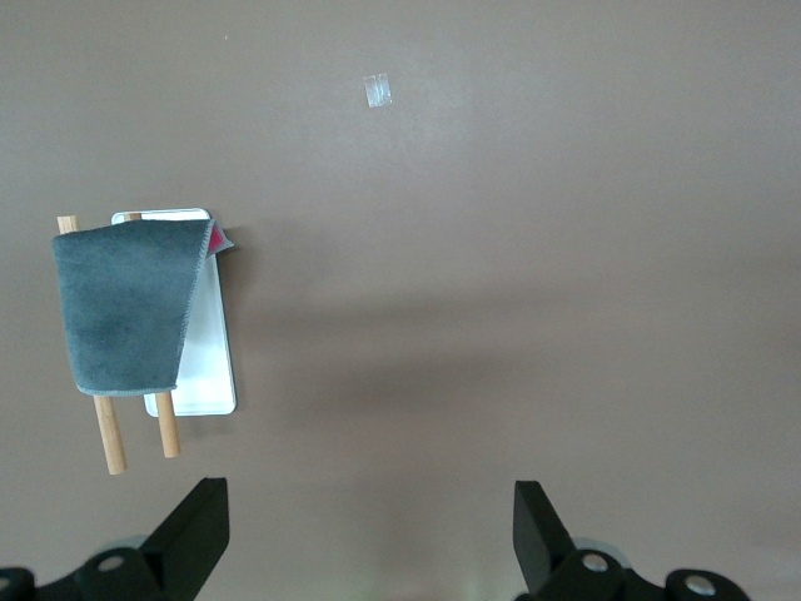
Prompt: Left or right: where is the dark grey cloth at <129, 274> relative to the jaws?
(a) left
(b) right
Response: (a) left

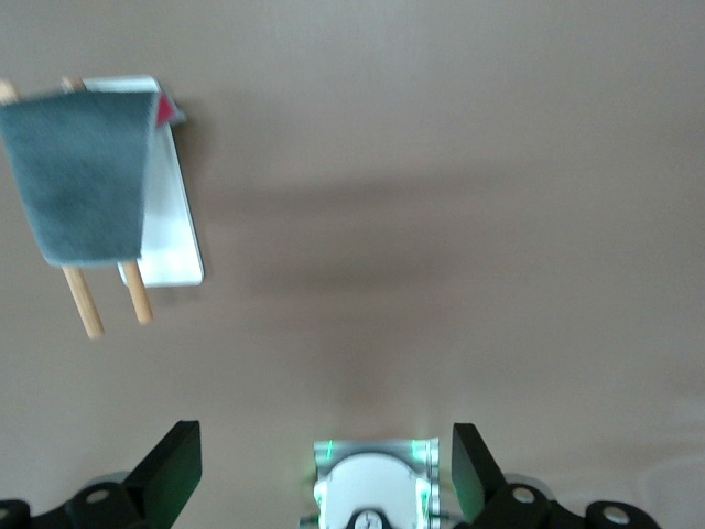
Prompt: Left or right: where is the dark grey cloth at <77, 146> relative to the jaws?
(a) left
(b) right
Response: (a) left

